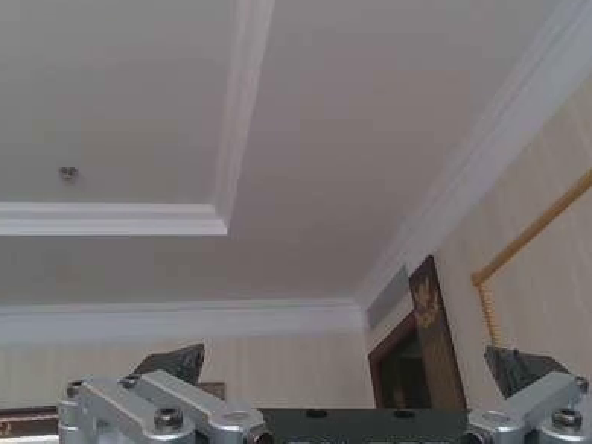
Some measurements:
How far does the surface at <265, 327> lie from the point of view of this shot? Measure in m. Return JSON. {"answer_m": 3.92}
How far is the surface at <321, 123> from the surface at <277, 139>? Measure in m. Return JSON. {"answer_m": 0.19}
the depth at the surface at <259, 201>? Measure in m. Return JSON. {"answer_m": 2.84}
Estimate depth: the surface at <393, 379>. Measure in m. Return JSON. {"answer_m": 3.74}
How far off is the surface at <321, 123> from whoever took this picture? Measure in m. Return JSON. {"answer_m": 2.36}
